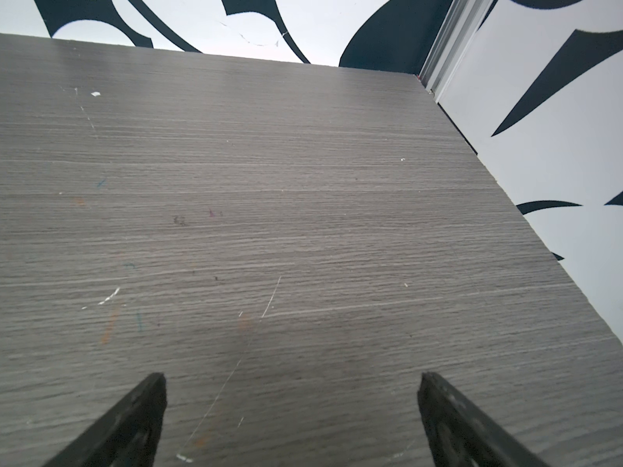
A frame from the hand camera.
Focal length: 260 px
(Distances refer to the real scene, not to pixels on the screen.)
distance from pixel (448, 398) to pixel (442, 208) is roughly nineteen centimetres
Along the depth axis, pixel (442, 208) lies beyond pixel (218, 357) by eleven centimetres.
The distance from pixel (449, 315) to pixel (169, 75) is thirty-five centimetres.
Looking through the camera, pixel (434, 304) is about eighteen centimetres away.
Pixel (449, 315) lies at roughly eighteen centimetres from the camera.
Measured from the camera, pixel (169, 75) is twenty-nine centimetres away.
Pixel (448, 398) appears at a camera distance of eight centimetres.
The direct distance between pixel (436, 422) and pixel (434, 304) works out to eleven centimetres.
